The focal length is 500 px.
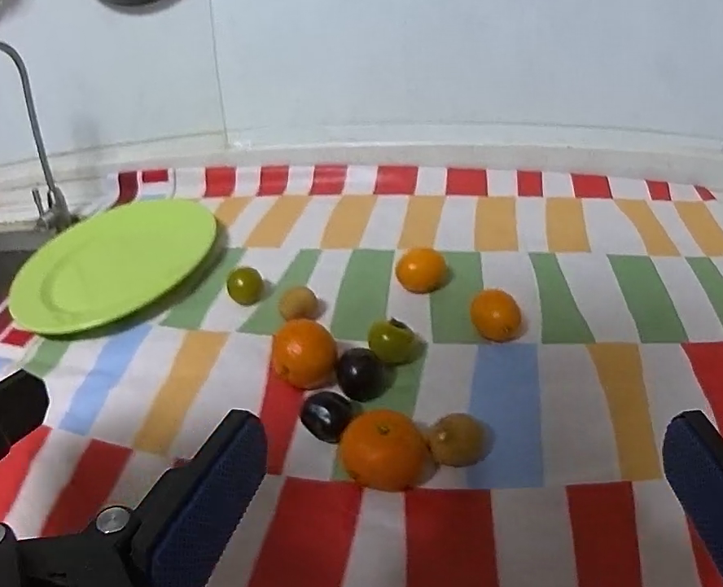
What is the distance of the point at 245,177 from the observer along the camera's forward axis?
0.558 m

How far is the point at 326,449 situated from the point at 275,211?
304 millimetres

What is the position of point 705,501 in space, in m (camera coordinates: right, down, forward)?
(0.064, 0.043, 0.075)

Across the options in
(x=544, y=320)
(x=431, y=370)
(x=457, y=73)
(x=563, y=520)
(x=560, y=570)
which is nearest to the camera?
(x=560, y=570)

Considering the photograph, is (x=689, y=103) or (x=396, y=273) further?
(x=689, y=103)

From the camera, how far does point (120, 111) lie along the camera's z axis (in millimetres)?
563

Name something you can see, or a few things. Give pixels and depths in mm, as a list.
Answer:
- striped cloth (457, 585): 190 mm

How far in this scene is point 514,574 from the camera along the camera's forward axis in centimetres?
18.9

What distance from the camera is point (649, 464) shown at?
0.722 feet

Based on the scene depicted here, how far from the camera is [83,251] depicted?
469mm

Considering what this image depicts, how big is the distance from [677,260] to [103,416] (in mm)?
459

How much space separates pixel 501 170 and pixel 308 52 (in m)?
0.246

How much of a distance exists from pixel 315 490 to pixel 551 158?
0.417 metres

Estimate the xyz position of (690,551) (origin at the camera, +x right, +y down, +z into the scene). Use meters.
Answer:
(0.145, 0.125, 0.174)

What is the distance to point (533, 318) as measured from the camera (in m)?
0.330

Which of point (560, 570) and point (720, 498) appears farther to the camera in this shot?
point (560, 570)

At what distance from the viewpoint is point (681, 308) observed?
31.7cm

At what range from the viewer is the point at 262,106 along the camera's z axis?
20.97 inches
